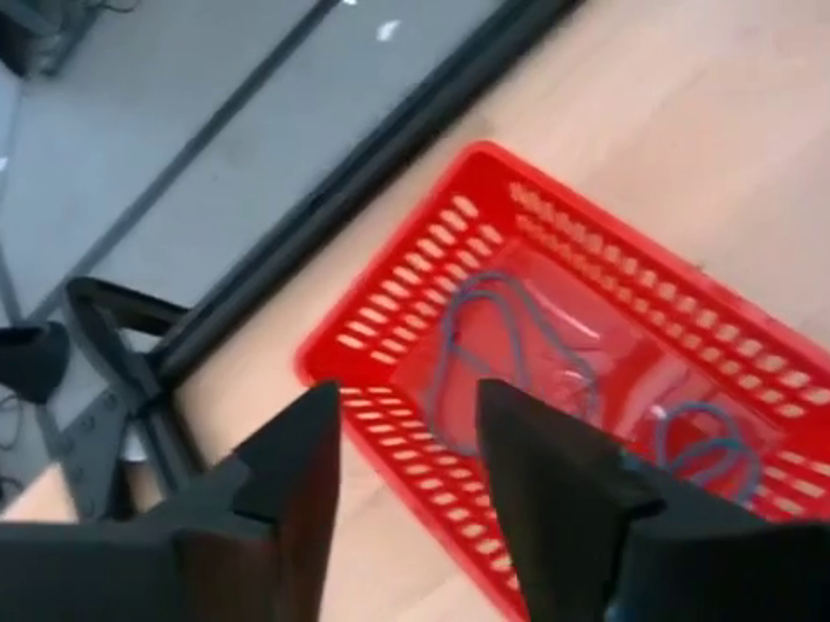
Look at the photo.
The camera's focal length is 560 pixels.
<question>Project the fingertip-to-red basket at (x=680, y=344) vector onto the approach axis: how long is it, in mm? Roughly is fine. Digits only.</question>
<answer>88</answer>
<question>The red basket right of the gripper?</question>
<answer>yes</answer>
